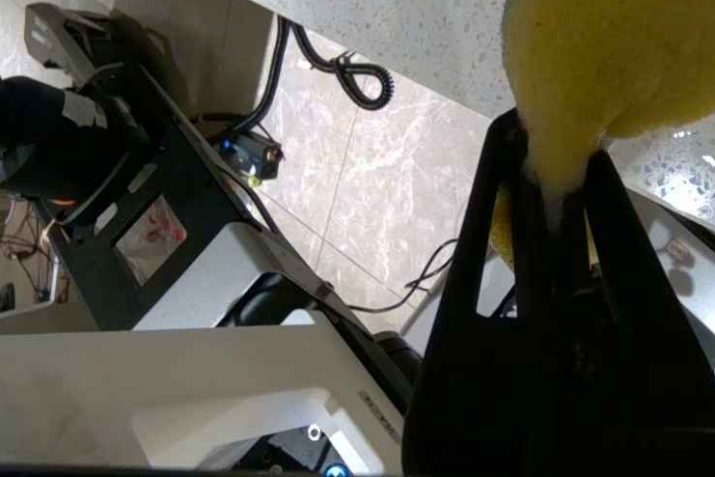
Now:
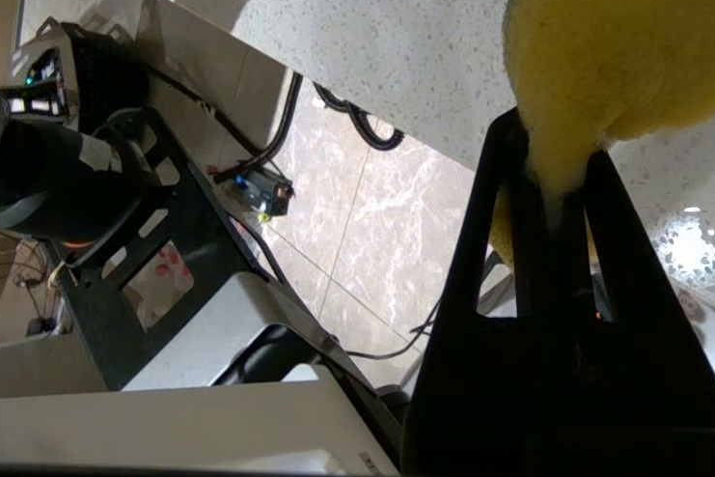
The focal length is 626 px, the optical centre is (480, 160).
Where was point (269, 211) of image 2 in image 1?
[259, 175]
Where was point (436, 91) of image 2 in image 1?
[424, 27]
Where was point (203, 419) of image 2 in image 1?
[201, 359]
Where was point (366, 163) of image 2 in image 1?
[354, 124]
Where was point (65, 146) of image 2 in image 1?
[47, 101]
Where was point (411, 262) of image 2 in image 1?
[403, 220]
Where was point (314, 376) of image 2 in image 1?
[310, 320]
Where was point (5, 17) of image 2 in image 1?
out of view
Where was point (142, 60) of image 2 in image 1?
[122, 26]
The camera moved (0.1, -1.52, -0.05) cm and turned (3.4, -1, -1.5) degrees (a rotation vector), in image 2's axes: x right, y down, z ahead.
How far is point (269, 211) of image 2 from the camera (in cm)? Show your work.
Same point in image 1: (259, 175)
Lens distortion: small
Without the rotation = (259, 175) rotated by (-3.4, 1, 1.5) degrees = (270, 206)
Disparity in y = 206 − 211 = -5 px, too small to triangulate
Estimated depth ≈ 178.7 cm
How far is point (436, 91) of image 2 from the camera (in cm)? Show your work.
Same point in image 1: (424, 27)
Lens distortion: small
Without the rotation = (424, 27) rotated by (-3.4, 1, 1.5) degrees = (439, 64)
Disparity in y = 64 − 91 = -27 px
Pixels from centre = 64 − 160 = -96 px
Depth = (focal length × move down − pixels from centre × move ahead) / disparity = (626 × (-1.52) − (-96) × (-0.05)) / (-27) = (-951.52 − 4.8) / (-27) = -956.32 / (-27) = 35.4 cm
